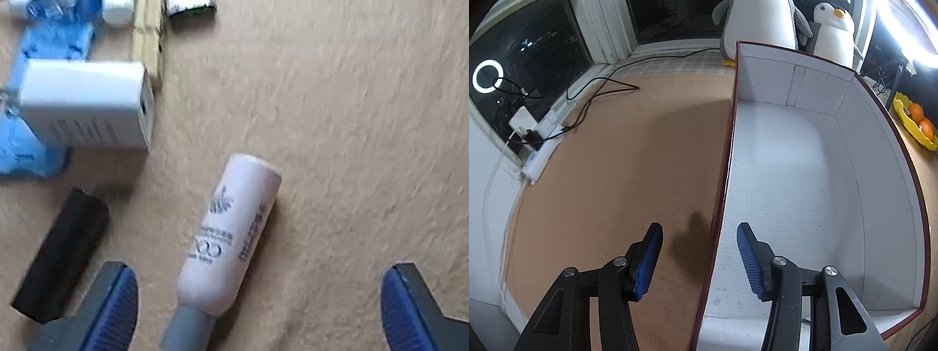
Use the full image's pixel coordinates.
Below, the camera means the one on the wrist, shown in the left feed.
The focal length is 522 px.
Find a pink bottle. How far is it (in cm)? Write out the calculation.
Pixel: (226, 249)
Opposite edges: (189, 247), (246, 271)
Size in the image = √((246 − 189)² + (271 − 247)²) = 62 px
Physical size ≈ 2.0 cm
Distance = focal length × physical size ÷ size in the image = 522 × 2.0 ÷ 62 = 16.8 cm
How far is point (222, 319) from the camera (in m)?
0.173
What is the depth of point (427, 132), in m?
0.200
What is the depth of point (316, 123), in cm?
20.7
